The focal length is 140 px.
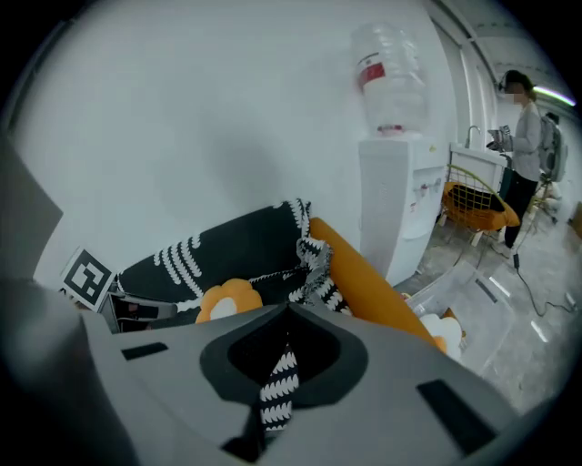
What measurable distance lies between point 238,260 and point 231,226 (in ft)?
0.489

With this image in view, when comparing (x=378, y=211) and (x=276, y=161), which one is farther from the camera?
(x=378, y=211)

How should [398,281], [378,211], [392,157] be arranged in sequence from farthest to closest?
1. [398,281]
2. [378,211]
3. [392,157]

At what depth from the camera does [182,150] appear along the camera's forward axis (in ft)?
1.250

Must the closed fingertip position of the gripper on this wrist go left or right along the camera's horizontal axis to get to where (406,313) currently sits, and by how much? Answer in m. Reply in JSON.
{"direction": "right", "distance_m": 0.247}

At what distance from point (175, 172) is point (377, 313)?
78.0cm

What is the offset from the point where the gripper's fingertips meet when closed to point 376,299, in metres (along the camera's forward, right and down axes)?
(0.163, 0.201, 0.093)

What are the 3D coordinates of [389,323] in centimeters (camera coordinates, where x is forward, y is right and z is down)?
(21.9, 20.3, 18.0)

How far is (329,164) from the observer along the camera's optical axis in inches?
21.62

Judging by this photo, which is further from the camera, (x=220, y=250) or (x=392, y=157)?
(x=220, y=250)

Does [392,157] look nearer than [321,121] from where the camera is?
Yes

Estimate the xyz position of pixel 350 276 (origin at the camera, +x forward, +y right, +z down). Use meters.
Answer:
(0.349, 0.161, 0.108)

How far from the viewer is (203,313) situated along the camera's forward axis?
1.468ft

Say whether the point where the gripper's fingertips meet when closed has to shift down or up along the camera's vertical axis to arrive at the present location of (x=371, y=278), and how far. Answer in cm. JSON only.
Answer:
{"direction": "down", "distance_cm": 5.4}

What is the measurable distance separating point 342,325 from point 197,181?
61.4 centimetres

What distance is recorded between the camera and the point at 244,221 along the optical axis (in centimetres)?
54.0

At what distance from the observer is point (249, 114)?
1.263 feet

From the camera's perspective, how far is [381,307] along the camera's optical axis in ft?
0.829

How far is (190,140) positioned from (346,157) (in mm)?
640

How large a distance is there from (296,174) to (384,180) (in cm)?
36.1

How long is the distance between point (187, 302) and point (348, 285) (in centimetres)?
76.5

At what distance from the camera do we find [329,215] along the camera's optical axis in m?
0.680

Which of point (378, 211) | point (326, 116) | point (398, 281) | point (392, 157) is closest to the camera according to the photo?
point (392, 157)

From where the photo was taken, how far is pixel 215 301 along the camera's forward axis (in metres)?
0.493

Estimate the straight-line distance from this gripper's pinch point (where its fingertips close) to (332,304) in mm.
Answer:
351

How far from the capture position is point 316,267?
49.9 cm

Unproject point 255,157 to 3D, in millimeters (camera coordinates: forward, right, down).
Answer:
(470, -138, -303)
